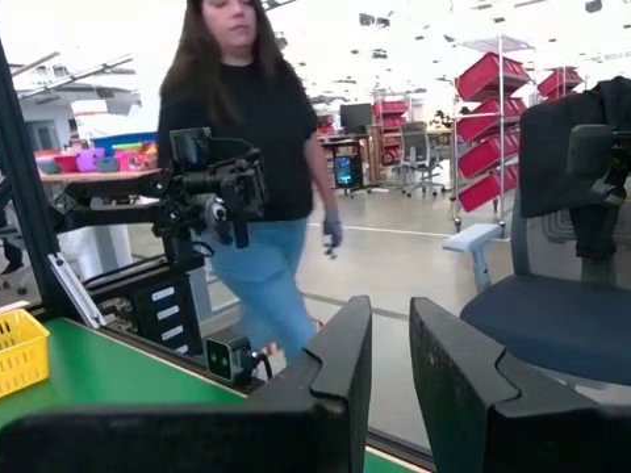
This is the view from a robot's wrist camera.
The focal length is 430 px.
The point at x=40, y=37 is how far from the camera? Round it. around 3.7 m
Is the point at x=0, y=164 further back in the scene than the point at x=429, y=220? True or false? false
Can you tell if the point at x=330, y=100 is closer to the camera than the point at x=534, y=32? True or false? false
